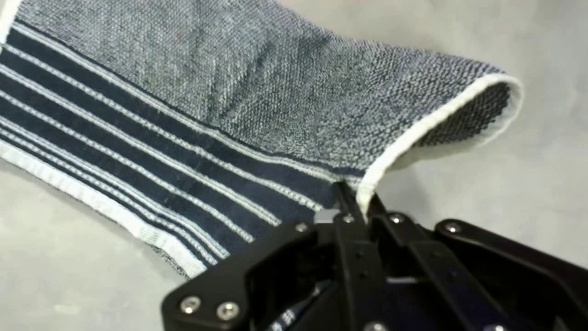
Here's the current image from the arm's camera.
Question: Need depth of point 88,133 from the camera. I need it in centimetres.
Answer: 28.8 centimetres or so.

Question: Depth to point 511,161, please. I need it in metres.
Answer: About 0.331 metres from the camera.

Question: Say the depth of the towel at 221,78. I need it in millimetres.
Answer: 283 millimetres from the camera.

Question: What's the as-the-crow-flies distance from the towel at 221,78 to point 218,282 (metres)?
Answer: Close to 0.223 metres.

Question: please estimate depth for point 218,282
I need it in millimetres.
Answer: Around 92 millimetres.

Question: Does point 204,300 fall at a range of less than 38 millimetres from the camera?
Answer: No

